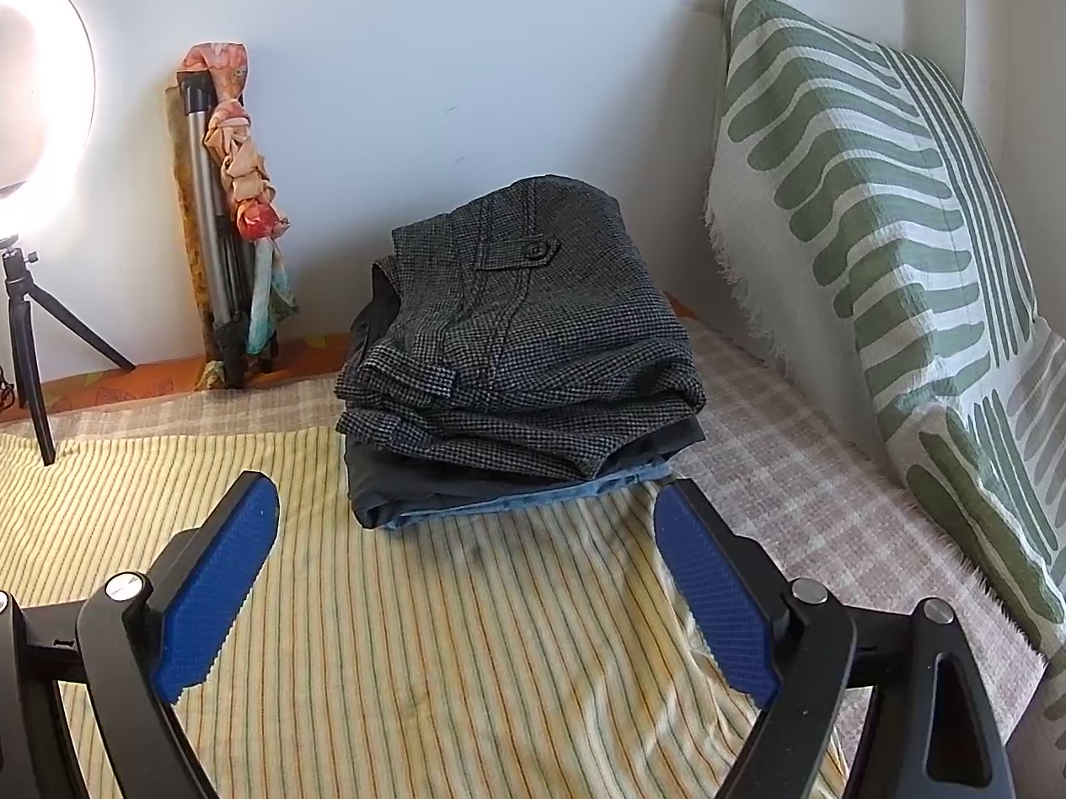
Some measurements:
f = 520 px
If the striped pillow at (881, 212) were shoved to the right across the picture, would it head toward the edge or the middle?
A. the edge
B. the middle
A
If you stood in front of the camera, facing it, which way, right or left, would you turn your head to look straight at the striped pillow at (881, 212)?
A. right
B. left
B
